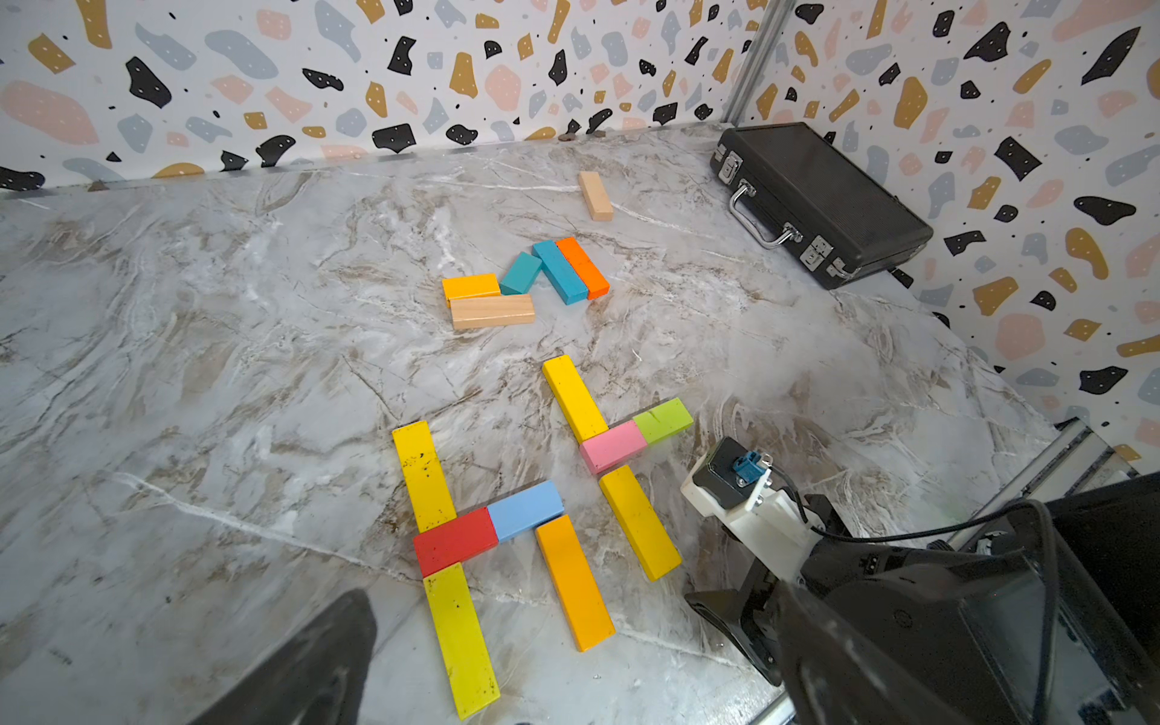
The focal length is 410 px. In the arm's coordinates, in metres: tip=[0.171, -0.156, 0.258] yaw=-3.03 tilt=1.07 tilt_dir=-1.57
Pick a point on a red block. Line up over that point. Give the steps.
Red block: at (465, 537)
Going straight down, the gripper lands at: (504, 650)
Error right in the picture ≈ -0.037 m
Error up in the picture ≈ 0.071 m
Picture right, in the arm's axes = (cos(yaw), sin(yaw)) = (cos(-3.03), sin(-3.03)) = (-0.994, -0.111)
Picture up, in the arm's axes = (-sin(yaw), cos(yaw)) = (0.111, -0.994)
Move = error right × picture right + error up × picture up = -0.037 × (-0.994, -0.111) + 0.071 × (0.111, -0.994) = (0.045, -0.066) m
Target = tip + move = (0.171, -0.156) + (0.045, -0.066) = (0.216, -0.222) m
Length of the move = √(0.045² + (-0.066)²) = 0.080 m
Lined up before moving (within 0.02 m)? 0.080 ≥ 0.02, so no
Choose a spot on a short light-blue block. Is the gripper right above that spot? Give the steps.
Short light-blue block: at (533, 504)
Going straight down, the gripper lands at: (504, 650)
Error right in the picture ≈ 0.015 m
Error up in the picture ≈ 0.097 m
Picture right, in the arm's axes = (cos(yaw), sin(yaw)) = (cos(-3.03), sin(-3.03)) = (-0.994, -0.111)
Picture up, in the arm's axes = (-sin(yaw), cos(yaw)) = (0.111, -0.994)
Move = error right × picture right + error up × picture up = 0.015 × (-0.994, -0.111) + 0.097 × (0.111, -0.994) = (-0.004, -0.098) m
Target = tip + move = (0.171, -0.156) + (-0.004, -0.098) = (0.167, -0.254) m
Length of the move = √((-0.004)² + (-0.098)²) = 0.098 m
Lined up (within 0.02 m)? 0.098 ≥ 0.02, so no
